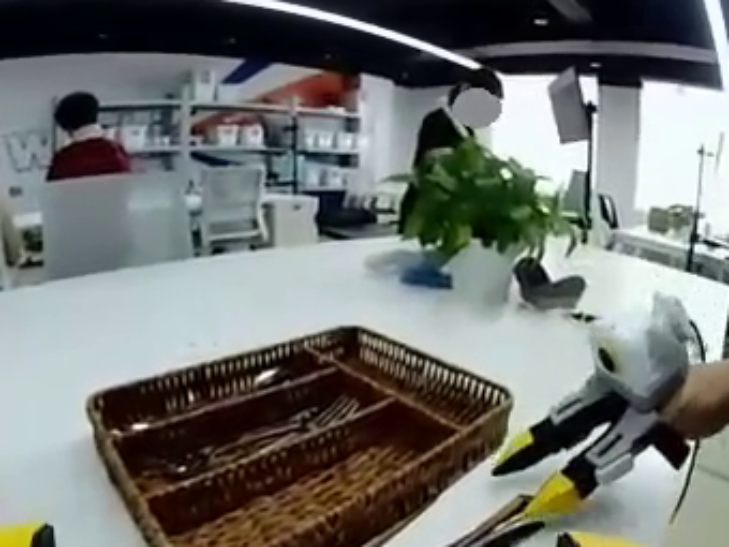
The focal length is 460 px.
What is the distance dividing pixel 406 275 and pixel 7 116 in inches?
193.17

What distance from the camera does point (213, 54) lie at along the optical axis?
4.530 m

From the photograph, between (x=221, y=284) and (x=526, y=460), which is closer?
(x=526, y=460)

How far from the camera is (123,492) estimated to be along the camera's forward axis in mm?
286

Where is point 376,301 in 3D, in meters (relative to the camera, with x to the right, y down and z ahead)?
(0.023, 0.054, 0.885)

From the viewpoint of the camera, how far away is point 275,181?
4.531 meters

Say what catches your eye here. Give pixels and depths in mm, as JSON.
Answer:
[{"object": "white table", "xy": [28, 406], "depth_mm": 409}, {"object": "brown wicker basket", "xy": [149, 503], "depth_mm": 255}, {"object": "potted plant", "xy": [483, 217], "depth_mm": 835}]

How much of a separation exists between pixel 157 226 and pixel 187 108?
12.974 feet

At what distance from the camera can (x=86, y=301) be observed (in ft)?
2.604

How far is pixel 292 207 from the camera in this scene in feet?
10.215

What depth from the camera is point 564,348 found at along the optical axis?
687 mm

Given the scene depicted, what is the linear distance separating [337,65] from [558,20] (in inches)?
111.47

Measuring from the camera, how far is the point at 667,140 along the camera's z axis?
12.077ft

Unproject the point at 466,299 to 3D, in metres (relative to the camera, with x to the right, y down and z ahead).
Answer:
(0.213, 0.051, 0.927)

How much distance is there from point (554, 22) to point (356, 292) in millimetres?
4108

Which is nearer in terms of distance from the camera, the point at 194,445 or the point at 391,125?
the point at 194,445

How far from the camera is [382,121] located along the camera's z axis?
5.778 metres

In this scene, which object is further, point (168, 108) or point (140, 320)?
point (168, 108)
